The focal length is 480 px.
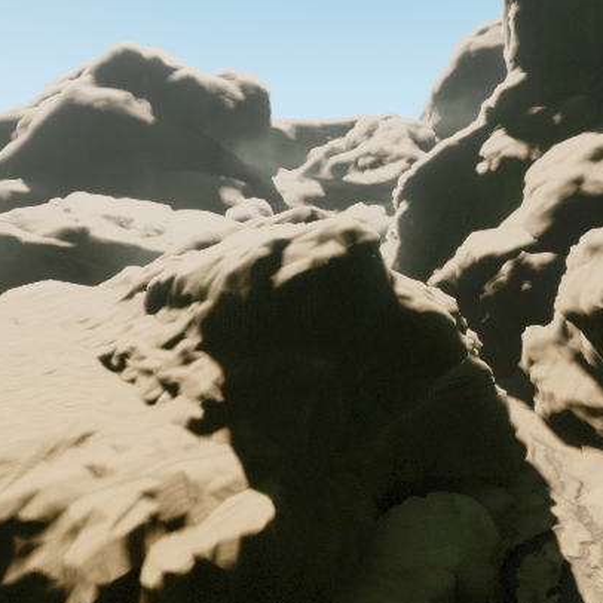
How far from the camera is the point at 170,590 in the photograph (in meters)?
8.66

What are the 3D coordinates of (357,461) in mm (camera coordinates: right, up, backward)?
(1869, -5294, -15275)

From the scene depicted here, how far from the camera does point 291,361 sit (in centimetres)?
1197

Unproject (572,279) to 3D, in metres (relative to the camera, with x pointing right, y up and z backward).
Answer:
(13.00, 0.98, -22.03)

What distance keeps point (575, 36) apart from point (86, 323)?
141 ft

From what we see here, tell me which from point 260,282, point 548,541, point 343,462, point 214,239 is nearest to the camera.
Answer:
point 260,282

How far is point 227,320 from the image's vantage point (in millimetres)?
13123

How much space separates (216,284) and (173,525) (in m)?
6.54

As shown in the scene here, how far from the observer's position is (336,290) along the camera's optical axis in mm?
12049

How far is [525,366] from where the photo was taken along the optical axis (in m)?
29.2

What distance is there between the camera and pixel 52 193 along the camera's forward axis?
71.6 m

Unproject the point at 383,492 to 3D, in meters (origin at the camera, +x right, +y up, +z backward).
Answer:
(3.02, -6.95, -16.68)

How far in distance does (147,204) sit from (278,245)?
2275 inches

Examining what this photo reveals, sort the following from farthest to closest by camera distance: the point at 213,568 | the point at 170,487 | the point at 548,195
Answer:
1. the point at 548,195
2. the point at 170,487
3. the point at 213,568

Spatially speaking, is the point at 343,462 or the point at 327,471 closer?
the point at 327,471

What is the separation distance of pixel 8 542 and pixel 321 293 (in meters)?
8.31

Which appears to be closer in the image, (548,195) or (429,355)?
(429,355)

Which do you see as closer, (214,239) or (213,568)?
(213,568)

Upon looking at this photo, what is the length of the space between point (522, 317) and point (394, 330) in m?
23.1

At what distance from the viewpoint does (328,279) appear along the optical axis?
12.1m

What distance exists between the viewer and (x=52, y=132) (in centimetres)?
7907

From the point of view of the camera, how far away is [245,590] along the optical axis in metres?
9.16

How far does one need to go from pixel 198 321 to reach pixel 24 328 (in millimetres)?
9947
